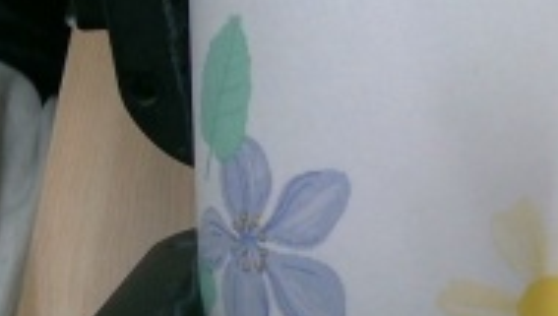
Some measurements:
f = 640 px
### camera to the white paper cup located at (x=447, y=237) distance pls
0.055 m

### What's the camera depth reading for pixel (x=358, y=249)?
0.058 m

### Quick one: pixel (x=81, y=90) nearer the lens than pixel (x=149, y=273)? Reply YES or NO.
NO

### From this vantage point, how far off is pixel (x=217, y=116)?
0.066 m

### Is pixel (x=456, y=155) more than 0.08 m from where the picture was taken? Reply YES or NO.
NO

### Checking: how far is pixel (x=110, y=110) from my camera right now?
0.248 m

